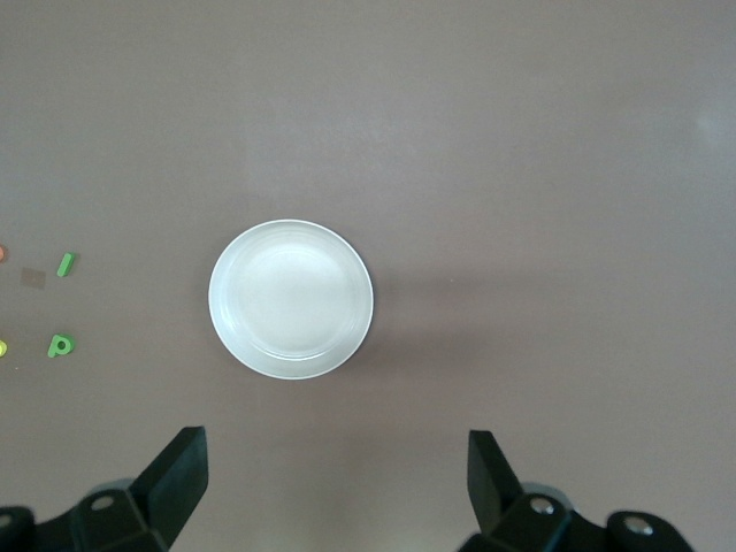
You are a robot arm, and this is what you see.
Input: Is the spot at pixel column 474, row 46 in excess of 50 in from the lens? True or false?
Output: False.
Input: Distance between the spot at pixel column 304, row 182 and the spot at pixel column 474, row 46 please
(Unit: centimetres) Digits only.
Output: 25
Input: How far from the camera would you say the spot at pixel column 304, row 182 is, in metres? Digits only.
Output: 0.54
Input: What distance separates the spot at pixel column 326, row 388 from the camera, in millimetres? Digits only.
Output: 580
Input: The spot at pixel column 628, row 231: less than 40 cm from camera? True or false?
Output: False.
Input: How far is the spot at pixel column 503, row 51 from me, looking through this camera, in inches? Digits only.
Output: 20
